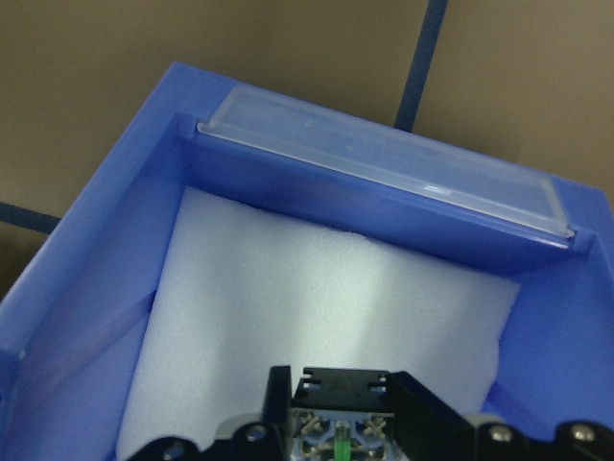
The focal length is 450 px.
Any white foam in view? Reply YES or NO.
Answer: YES
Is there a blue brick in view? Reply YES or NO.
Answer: NO
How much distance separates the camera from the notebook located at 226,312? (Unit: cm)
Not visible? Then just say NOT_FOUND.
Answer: NOT_FOUND
How far is point 127,223 located from point 211,254? (Unit: cm)
Answer: 6.6
Which is the closer of the two, point 83,230 or point 490,385?
Answer: point 83,230
